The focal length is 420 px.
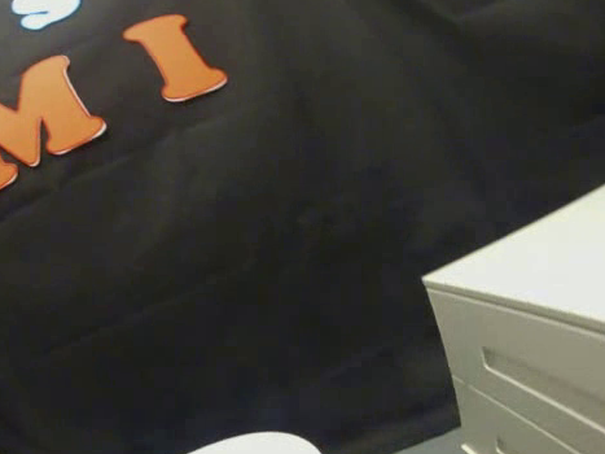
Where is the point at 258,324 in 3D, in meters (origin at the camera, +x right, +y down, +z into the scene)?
(-0.122, 0.318, 1.154)

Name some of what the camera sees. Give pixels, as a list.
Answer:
- white drawer cabinet (590, 393)

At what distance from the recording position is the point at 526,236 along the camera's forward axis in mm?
542

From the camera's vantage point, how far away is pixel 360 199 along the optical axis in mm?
1200

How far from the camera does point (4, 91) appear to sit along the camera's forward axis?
1.004 meters

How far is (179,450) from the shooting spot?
1.108 metres

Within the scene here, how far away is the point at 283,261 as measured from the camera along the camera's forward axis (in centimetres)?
116.6

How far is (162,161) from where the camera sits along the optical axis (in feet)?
3.618

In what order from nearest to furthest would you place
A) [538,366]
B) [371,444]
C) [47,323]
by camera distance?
[538,366] < [47,323] < [371,444]

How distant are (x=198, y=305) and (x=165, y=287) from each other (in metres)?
0.112

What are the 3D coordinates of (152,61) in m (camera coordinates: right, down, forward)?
(-0.391, -0.591, 1.101)

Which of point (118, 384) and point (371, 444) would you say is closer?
point (118, 384)

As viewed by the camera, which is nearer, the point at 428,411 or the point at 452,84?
the point at 452,84

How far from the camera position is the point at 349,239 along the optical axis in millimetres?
1197

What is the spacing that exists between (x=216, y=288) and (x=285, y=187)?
0.378m

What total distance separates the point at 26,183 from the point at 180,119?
0.495 m

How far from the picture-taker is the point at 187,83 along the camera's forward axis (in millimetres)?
1118

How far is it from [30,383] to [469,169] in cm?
157.1
